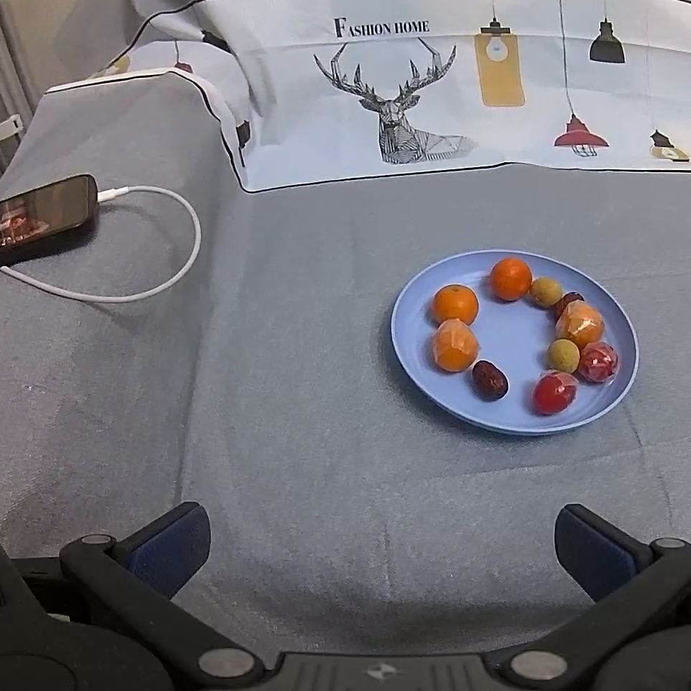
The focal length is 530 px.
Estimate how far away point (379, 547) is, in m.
0.326
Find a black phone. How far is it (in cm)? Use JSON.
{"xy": [42, 220], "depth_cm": 28.0}
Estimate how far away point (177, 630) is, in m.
0.066
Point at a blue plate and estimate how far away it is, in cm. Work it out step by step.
Position in the image: (514, 333)
Opposite edges: (392, 312), (635, 372)
Size in the image = √((635 − 392)² + (372 − 312)²) = 250 px
True size ≈ 19.8 cm
Distance from the camera = focal length × true size ÷ size in the image = 530 × 19.8 ÷ 250 = 42.0 cm
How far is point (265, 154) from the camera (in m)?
0.621
